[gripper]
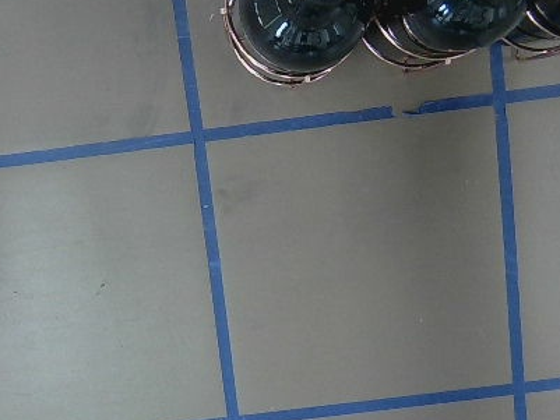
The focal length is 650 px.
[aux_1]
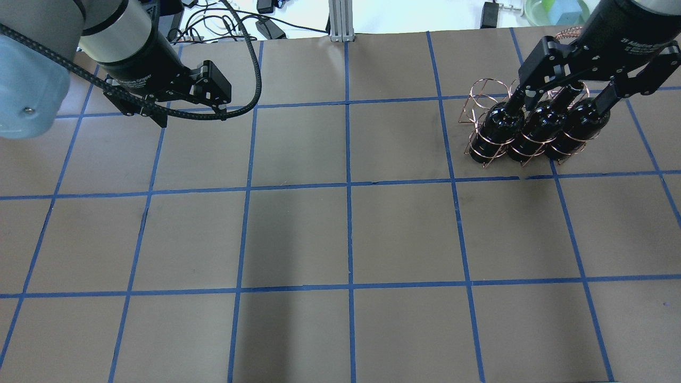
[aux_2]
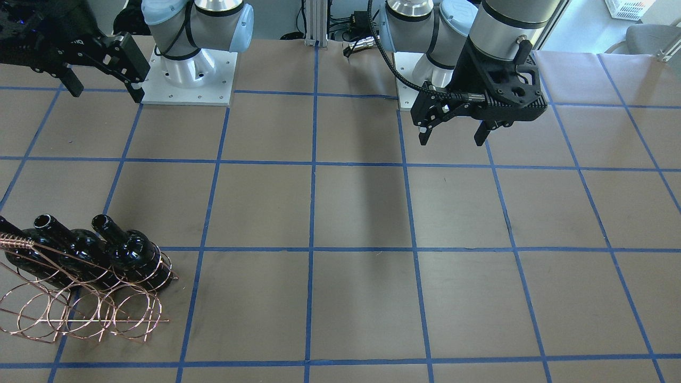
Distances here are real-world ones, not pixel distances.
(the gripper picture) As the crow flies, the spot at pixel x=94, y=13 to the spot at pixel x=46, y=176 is 13.3 centimeters.
